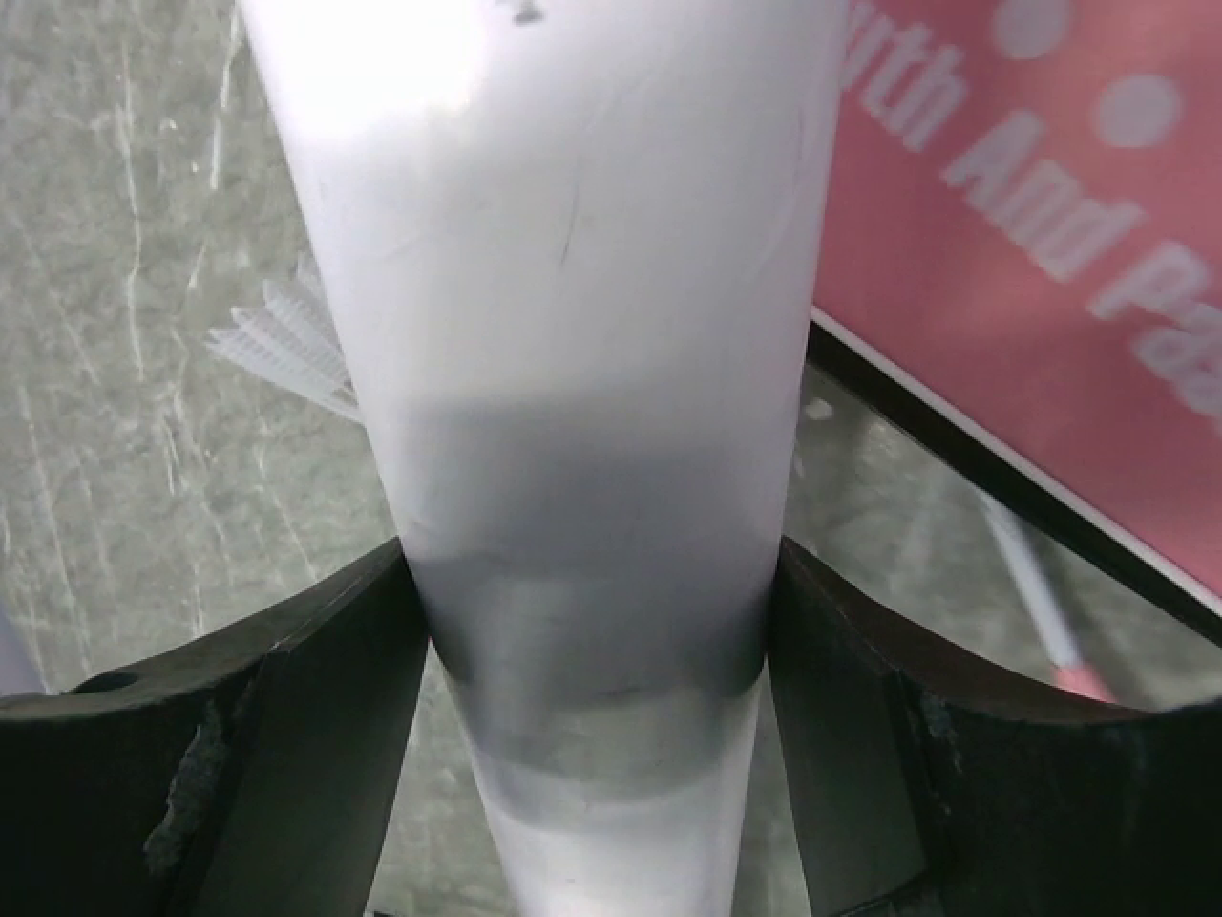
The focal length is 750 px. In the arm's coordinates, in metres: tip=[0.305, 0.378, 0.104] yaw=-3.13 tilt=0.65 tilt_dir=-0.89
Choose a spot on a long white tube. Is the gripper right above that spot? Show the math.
Long white tube: at (562, 195)
Spot straight below the gripper: (598, 547)
Offset right in the image ≈ 0.024 m, after correcting for the viewing angle (in raw pixels, the point is left of the landing spot)
Offset up in the image ≈ 0.069 m
Image right, in the arm's axes = (cos(yaw), sin(yaw)) = (cos(-3.13), sin(-3.13)) = (-1.000, -0.012)
Image up, in the arm's axes = (-sin(yaw), cos(yaw)) = (0.012, -1.000)
Move = offset right · image right + offset up · image up = 0.024 · (-1.000, -0.012) + 0.069 · (0.012, -1.000) = (-0.023, -0.069) m
Target = tip + move = (0.305, 0.378) + (-0.023, -0.069) = (0.282, 0.309) m
Distance to move = √((-0.023)² + (-0.069)²) = 0.073 m
Lined up (within 0.02 m)? 0.073 ≥ 0.02, so no
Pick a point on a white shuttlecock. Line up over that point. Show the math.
White shuttlecock: at (281, 342)
Spot straight below the gripper: (598, 547)
Offset right in the image ≈ -0.178 m
Offset up in the image ≈ 0.008 m
Image right, in the arm's axes = (cos(yaw), sin(yaw)) = (cos(-3.13), sin(-3.13)) = (-1.000, -0.012)
Image up, in the arm's axes = (-sin(yaw), cos(yaw)) = (0.012, -1.000)
Move = offset right · image right + offset up · image up = -0.178 · (-1.000, -0.012) + 0.008 · (0.012, -1.000) = (0.178, -0.006) m
Target = tip + move = (0.305, 0.378) + (0.178, -0.006) = (0.483, 0.372) m
Distance to move = √(0.178² + (-0.006)²) = 0.178 m
Lined up before the move (within 0.02 m)? 0.178 ≥ 0.02, so no
